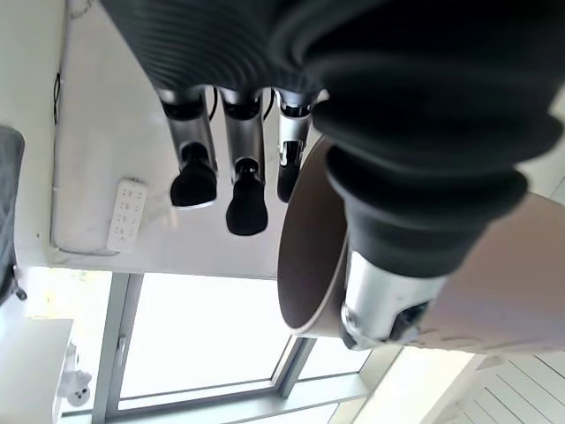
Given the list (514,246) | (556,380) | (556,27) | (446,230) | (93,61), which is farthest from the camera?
(556,380)

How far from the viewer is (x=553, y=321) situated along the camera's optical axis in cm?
11.5

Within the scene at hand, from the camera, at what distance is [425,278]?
6.8 centimetres

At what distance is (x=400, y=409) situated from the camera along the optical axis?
215.4cm

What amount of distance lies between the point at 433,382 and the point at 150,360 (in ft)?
6.25

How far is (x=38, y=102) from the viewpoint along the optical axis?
49.4 centimetres

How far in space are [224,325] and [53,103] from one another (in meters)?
1.41

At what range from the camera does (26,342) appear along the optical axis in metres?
0.68

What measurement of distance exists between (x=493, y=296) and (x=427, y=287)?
6.1cm

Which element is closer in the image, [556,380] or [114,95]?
[114,95]

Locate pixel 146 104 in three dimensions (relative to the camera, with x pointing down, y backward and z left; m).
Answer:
(-0.294, -0.665, 0.332)

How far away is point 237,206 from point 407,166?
0.271 feet

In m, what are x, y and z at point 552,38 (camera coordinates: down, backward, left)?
(-0.027, -0.037, -0.038)

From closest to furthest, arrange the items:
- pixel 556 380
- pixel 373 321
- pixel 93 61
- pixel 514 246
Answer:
pixel 373 321 < pixel 514 246 < pixel 93 61 < pixel 556 380

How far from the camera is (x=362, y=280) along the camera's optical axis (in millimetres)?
76

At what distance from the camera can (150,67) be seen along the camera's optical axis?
0.08 m

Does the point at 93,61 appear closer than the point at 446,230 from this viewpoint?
No

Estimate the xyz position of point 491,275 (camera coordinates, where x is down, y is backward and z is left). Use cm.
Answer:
(1.9, -10.7, -8.2)

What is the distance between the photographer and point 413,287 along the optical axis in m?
0.07

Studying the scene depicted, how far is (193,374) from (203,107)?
2.04m

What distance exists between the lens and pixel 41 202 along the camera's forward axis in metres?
0.60

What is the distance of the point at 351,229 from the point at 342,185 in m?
0.01

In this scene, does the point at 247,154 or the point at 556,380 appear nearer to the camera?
the point at 247,154
